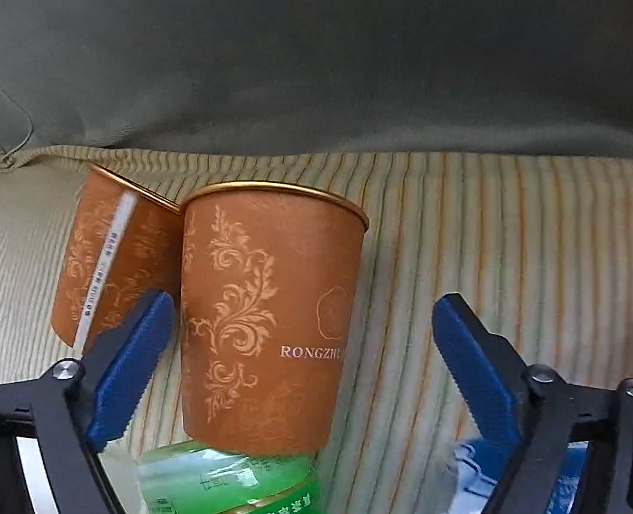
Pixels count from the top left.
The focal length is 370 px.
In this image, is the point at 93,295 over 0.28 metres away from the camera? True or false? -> false
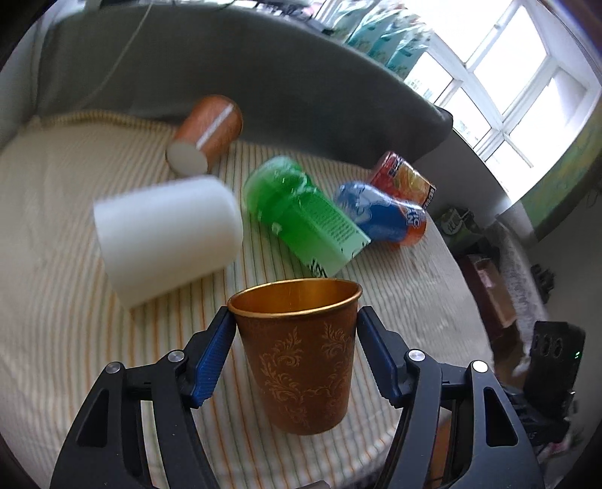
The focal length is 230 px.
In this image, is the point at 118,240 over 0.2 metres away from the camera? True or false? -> false
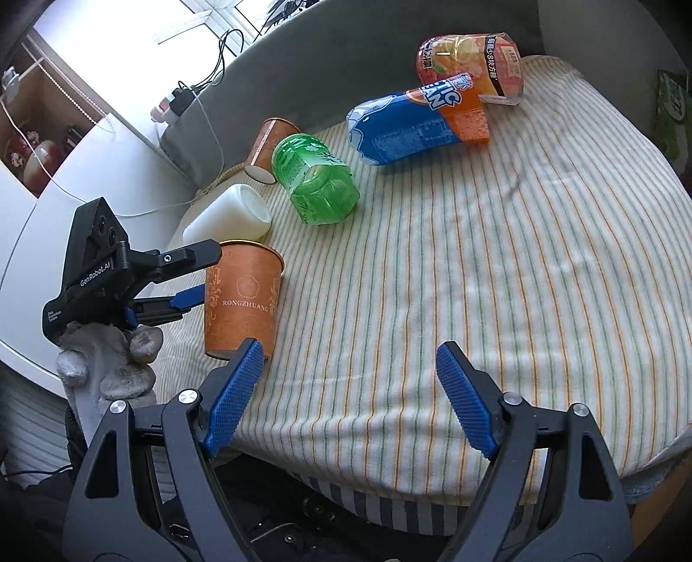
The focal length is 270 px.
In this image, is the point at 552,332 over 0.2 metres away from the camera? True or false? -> false
